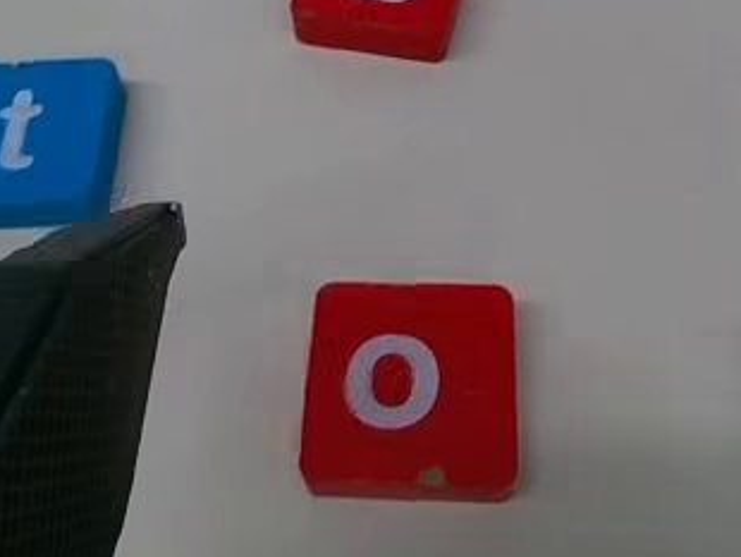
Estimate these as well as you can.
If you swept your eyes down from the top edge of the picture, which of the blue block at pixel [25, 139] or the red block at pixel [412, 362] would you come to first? the blue block
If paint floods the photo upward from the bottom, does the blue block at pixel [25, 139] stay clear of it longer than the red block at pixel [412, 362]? yes
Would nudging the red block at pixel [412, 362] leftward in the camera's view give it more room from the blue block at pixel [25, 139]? no
